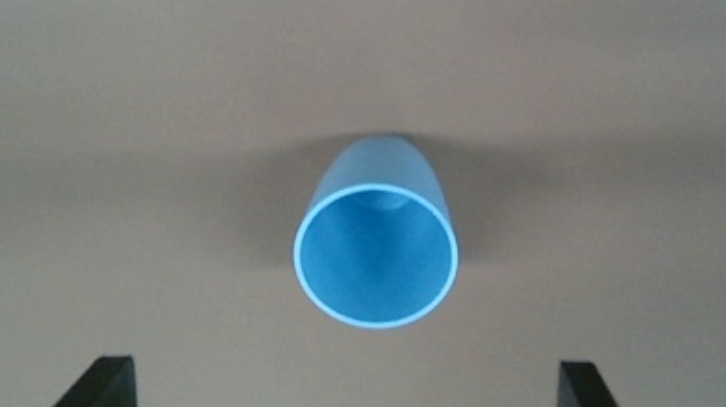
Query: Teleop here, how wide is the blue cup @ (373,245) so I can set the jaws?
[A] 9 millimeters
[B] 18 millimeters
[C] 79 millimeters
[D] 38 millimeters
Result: [C]
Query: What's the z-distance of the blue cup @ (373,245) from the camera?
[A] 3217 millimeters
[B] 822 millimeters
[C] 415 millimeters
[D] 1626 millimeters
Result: [C]
